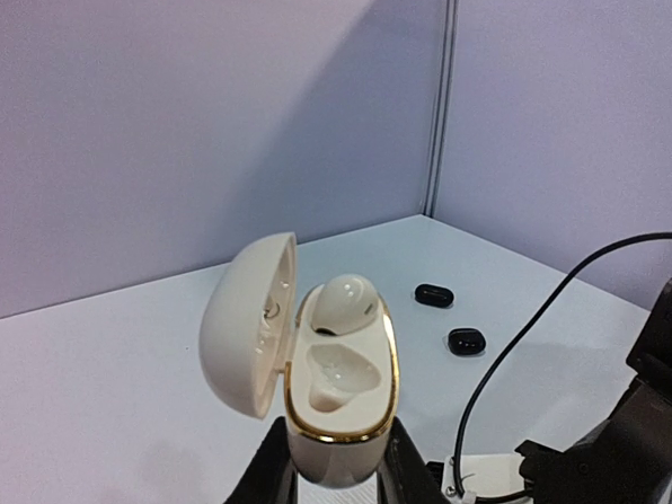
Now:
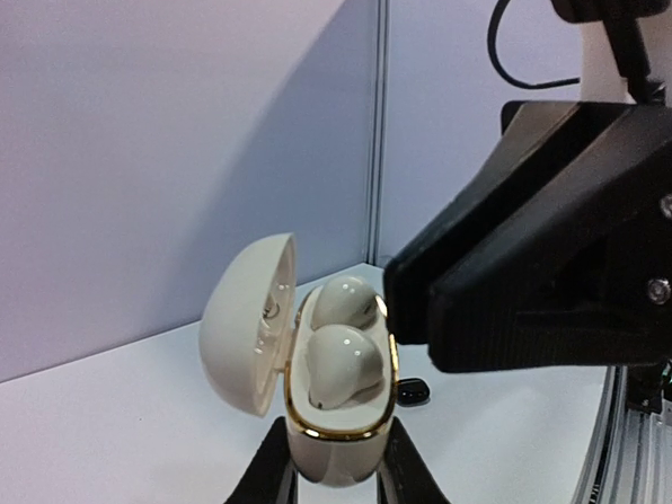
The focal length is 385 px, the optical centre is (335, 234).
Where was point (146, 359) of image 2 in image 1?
[196, 290]
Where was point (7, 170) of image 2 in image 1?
[67, 92]
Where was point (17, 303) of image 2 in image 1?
[68, 227]
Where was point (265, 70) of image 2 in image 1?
[336, 9]
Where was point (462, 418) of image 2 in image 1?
[516, 375]
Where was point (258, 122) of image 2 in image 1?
[327, 60]
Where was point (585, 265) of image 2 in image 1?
moved
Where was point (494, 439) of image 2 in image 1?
[546, 399]
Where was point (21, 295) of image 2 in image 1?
[73, 219]
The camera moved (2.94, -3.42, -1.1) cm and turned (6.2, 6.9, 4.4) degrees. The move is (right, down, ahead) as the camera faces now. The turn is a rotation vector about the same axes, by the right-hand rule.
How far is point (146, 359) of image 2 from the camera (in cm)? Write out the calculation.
In image 1: (196, 290)
Lens distortion: too large to triangulate
Depth by eye: about 57.8 cm
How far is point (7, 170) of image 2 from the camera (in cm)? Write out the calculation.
In image 1: (67, 92)
Lens distortion: too large to triangulate
Depth by eye: about 41.2 cm
